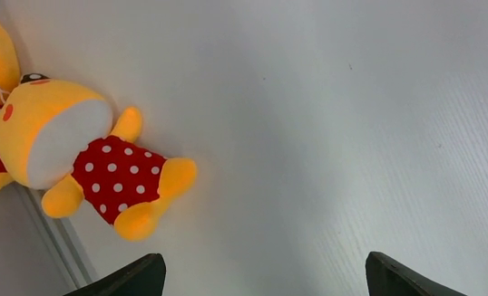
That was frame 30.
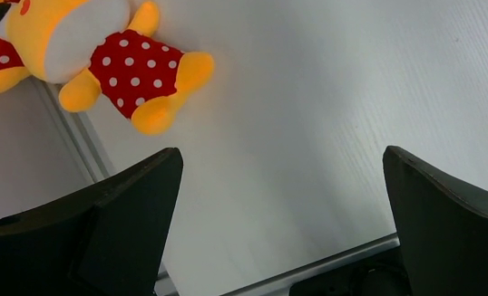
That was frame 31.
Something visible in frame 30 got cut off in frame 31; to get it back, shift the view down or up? up
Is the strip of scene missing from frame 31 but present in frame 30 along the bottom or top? top
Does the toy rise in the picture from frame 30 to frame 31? yes
